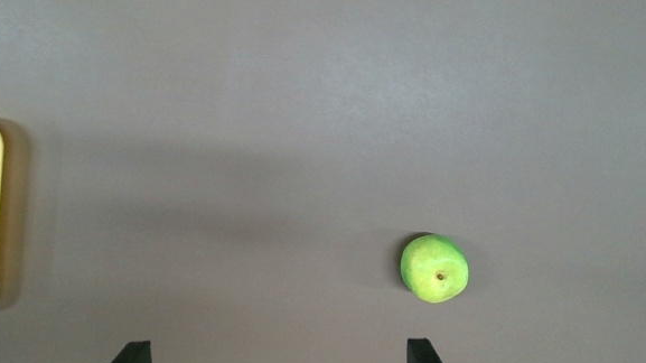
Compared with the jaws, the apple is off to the right.
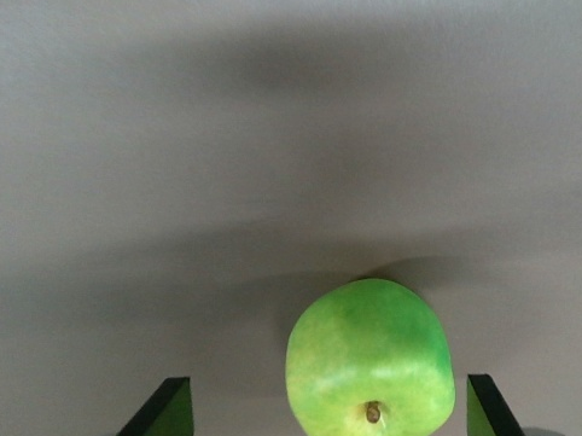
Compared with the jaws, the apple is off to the right.
